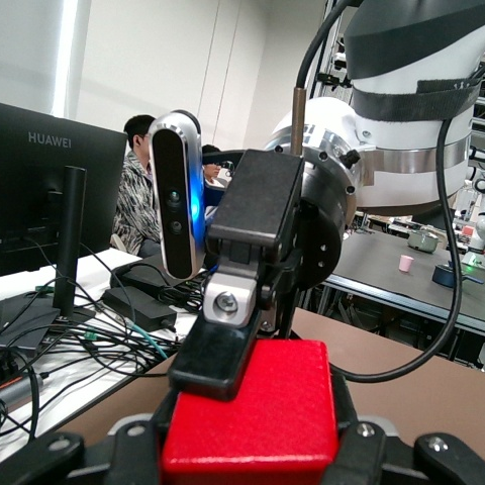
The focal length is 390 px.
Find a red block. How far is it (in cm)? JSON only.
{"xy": [272, 437], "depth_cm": 11.1}
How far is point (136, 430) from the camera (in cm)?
11.4
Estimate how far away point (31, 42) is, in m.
2.202
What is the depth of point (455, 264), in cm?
29.8
